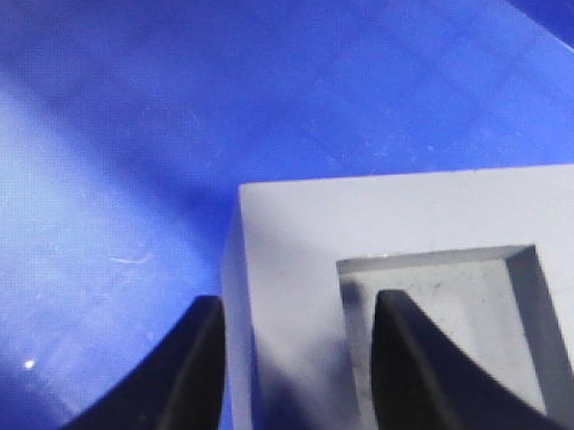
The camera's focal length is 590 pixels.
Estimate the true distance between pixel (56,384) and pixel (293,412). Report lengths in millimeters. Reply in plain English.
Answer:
Going straight from pixel (56,384) to pixel (293,412) covers 102 millimeters.
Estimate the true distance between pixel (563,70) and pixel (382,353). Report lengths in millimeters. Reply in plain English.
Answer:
Going straight from pixel (563,70) to pixel (382,353) covers 211 millimeters.
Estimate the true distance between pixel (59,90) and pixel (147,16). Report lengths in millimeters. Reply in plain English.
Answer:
Going straight from pixel (59,90) to pixel (147,16) covers 50 millimeters.
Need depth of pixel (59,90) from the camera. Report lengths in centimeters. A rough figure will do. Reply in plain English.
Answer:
From the lens, pixel (59,90) is about 23 centimeters away.
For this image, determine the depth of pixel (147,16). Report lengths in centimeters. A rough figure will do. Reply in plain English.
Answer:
Seen from the camera, pixel (147,16) lies at a depth of 25 centimeters.
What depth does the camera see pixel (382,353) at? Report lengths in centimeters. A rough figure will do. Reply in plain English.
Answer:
The distance between the lens and pixel (382,353) is 11 centimeters.
